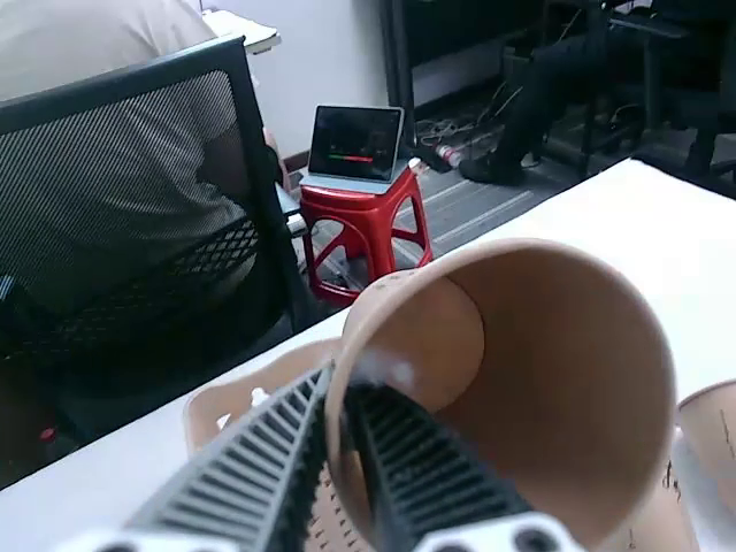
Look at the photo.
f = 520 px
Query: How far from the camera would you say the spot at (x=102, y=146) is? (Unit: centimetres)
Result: 64.3cm
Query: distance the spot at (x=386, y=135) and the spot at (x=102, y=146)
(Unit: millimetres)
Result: 805mm
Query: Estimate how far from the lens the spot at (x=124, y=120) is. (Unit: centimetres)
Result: 63.4cm
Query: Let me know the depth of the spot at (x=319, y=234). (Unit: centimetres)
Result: 161.5cm
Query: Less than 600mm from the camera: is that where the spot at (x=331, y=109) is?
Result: no
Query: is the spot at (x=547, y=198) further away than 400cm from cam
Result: no
